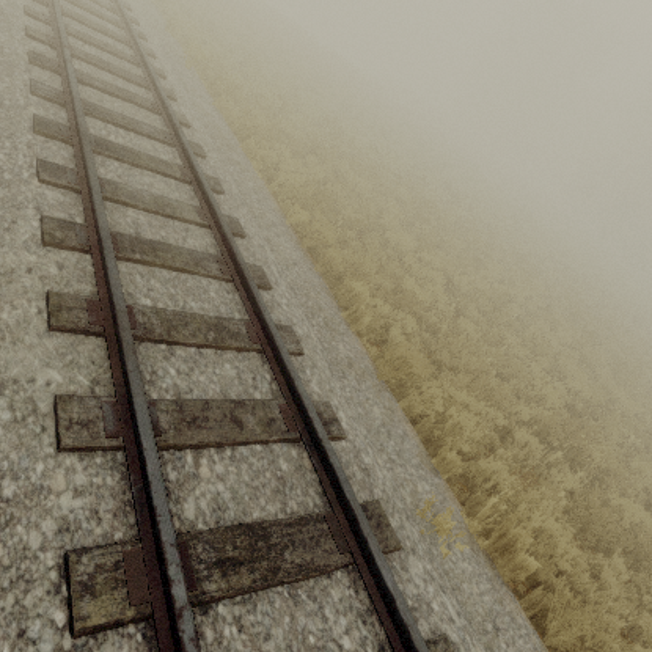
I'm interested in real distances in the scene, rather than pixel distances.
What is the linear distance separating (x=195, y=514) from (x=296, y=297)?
3.66 m

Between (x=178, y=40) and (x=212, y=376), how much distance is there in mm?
13791

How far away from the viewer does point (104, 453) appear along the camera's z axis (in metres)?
3.50

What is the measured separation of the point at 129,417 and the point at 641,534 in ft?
25.4

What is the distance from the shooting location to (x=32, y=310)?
4.02 m

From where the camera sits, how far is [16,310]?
3.95 metres

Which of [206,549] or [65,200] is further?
[65,200]

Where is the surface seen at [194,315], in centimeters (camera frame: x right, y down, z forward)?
(-128, -13, 497)

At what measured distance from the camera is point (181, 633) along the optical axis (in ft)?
9.05

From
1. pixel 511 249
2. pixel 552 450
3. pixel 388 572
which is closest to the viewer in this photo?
pixel 388 572

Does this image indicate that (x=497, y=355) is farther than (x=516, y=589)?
Yes

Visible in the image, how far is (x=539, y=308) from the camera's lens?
14.5 metres

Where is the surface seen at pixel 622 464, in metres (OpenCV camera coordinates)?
(5.37, 2.46, 9.08)

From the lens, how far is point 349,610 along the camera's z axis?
12.0 ft

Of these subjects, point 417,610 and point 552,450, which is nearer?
point 417,610

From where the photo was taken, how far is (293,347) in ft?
18.0

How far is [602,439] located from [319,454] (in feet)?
25.2

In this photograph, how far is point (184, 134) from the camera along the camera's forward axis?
7.77 meters

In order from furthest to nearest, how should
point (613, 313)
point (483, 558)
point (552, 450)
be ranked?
point (613, 313)
point (552, 450)
point (483, 558)

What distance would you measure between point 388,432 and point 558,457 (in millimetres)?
4263

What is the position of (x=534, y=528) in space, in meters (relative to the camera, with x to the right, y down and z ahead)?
(2.52, 2.40, 6.14)

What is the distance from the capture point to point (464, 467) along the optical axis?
671 centimetres
